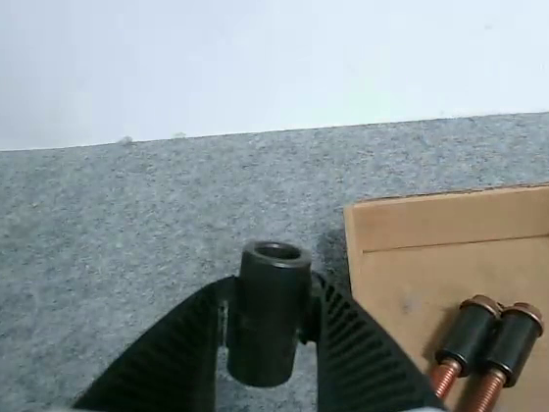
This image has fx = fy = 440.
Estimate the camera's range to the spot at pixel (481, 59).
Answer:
Close to 39.5 cm.
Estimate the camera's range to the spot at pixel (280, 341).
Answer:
Close to 11.8 cm.
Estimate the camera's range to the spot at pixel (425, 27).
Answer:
Close to 38.5 cm.
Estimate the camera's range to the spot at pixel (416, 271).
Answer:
Close to 27.4 cm.
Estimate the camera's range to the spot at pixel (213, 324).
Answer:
Close to 10.7 cm.
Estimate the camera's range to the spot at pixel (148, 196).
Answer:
Close to 39.5 cm.
